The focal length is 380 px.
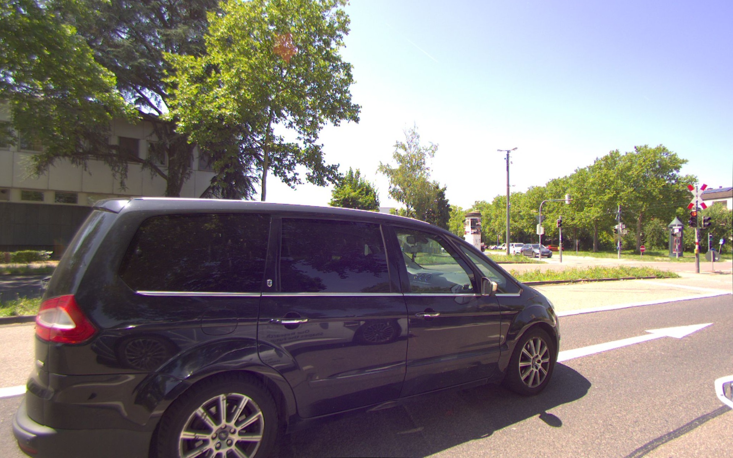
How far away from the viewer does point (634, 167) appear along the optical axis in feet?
175

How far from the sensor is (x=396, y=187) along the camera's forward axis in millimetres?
40642

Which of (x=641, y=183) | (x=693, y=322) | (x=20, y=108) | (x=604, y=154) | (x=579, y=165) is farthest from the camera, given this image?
(x=579, y=165)

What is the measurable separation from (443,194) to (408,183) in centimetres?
804

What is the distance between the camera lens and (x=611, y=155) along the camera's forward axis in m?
59.9

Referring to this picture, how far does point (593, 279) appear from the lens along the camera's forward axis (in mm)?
13412

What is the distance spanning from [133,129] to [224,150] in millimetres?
10614

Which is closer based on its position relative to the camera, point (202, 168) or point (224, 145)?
point (224, 145)

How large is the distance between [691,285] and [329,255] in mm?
14567

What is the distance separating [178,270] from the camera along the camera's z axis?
6.99 ft

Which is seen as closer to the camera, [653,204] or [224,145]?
[224,145]

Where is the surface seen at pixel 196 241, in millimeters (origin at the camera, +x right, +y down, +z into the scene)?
(-1028, 53, 2240)

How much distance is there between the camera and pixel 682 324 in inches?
259

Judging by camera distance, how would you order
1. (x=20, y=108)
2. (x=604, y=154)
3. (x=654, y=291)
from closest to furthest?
(x=654, y=291) → (x=20, y=108) → (x=604, y=154)

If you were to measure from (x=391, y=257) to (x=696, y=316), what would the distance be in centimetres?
696

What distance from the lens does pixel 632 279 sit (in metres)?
13.9

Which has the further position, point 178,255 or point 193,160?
point 193,160

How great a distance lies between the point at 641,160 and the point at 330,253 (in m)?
67.7

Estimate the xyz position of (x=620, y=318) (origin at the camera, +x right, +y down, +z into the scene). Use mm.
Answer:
(4769, 1572, 7133)

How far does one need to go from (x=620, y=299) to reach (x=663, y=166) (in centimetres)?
5891

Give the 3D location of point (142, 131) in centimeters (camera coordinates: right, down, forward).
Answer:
(-1423, -609, 2361)

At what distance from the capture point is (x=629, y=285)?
12013mm

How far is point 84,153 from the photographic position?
19345 mm
